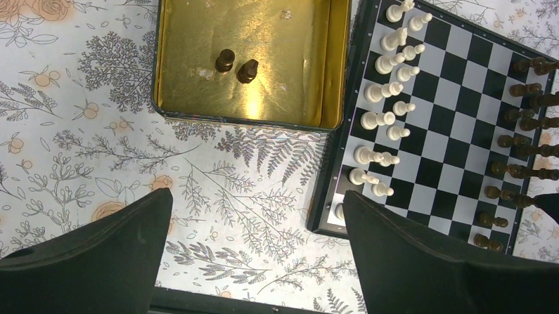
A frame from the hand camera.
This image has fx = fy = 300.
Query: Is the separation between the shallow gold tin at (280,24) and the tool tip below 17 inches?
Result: Yes.
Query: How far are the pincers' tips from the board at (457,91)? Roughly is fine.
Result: Close to 13 inches.
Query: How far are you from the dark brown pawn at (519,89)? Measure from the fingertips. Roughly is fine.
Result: About 16 inches.
